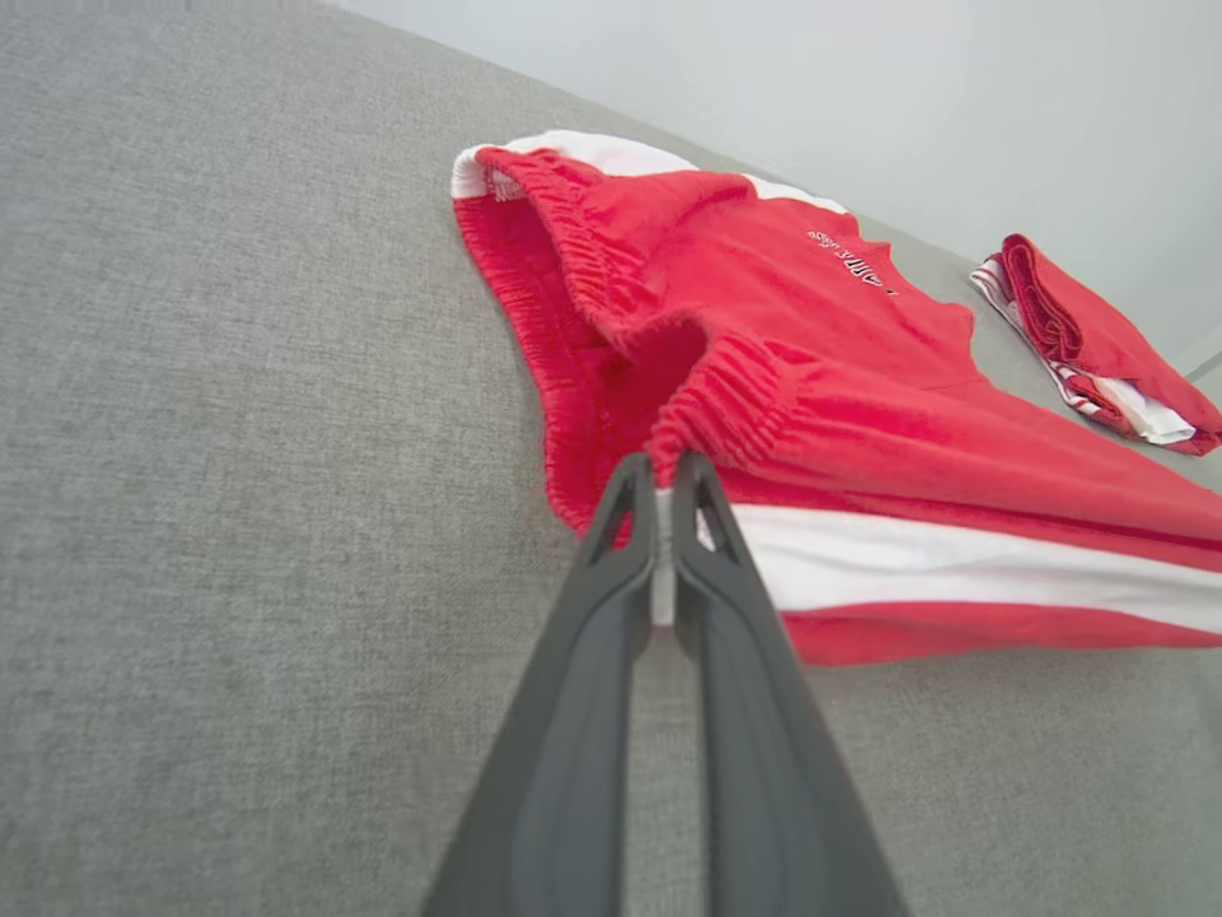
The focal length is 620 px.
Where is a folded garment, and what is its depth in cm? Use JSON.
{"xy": [1100, 350], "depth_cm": 37.5}
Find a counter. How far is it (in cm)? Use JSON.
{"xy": [147, 510], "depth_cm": 11.9}
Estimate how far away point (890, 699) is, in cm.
18.6
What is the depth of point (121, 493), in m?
0.12
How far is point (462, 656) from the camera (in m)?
0.13
